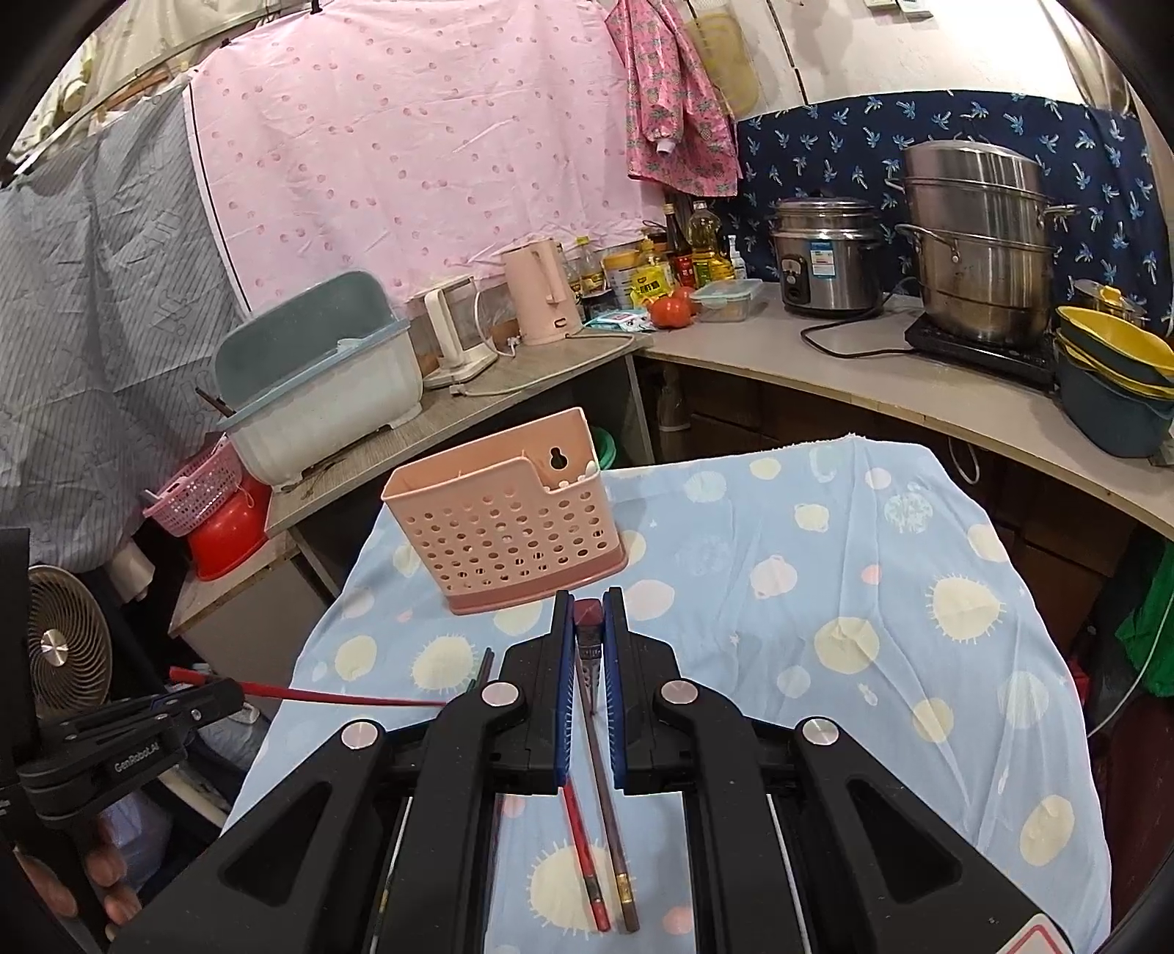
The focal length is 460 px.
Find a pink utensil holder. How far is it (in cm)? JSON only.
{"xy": [486, 514], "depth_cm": 37.3}
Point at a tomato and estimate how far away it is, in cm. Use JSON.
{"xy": [670, 312], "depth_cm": 94.8}
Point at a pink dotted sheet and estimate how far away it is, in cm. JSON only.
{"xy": [401, 140], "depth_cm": 74.7}
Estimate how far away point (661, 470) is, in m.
0.52
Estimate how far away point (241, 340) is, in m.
0.66
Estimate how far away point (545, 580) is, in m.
0.42
